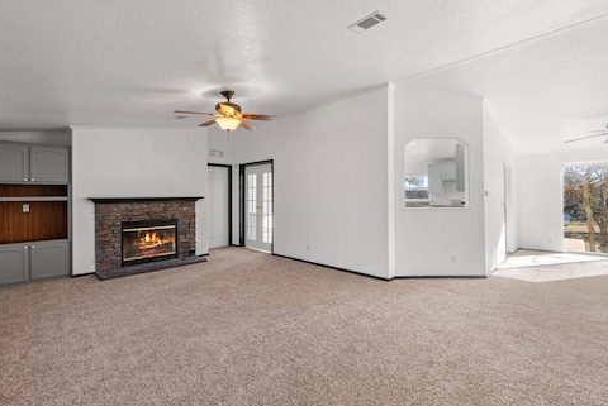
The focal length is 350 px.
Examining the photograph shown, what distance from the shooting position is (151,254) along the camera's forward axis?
252 inches

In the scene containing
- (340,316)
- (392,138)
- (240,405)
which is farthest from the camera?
(392,138)

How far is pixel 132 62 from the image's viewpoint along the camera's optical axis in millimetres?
3505

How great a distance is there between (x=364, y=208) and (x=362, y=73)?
1925mm

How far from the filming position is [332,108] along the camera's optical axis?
573 cm

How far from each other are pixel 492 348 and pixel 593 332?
1123 mm

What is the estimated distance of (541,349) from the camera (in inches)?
112

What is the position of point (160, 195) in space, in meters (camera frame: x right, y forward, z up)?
(-2.77, 6.70, 0.15)

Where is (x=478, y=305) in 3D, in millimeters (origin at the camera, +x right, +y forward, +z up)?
(1928, 3970, -1138)

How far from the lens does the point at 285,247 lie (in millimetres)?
6870

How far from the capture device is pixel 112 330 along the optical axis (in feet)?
10.8

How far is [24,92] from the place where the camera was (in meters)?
4.19

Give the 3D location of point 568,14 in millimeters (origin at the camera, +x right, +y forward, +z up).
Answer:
(2153, 2912, 1542)

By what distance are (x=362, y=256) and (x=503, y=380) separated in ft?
9.77

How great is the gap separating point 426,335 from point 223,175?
6.48 metres

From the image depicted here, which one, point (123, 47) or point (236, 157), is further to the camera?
point (236, 157)

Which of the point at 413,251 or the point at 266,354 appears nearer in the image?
the point at 266,354

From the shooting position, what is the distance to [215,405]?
82.1 inches

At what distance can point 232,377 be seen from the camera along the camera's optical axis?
2403 millimetres

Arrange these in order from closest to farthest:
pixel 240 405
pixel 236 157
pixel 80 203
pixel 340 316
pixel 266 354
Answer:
1. pixel 240 405
2. pixel 266 354
3. pixel 340 316
4. pixel 80 203
5. pixel 236 157

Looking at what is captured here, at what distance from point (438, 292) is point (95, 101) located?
5182mm

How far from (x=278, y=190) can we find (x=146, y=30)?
14.2 feet

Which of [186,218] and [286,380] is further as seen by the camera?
[186,218]
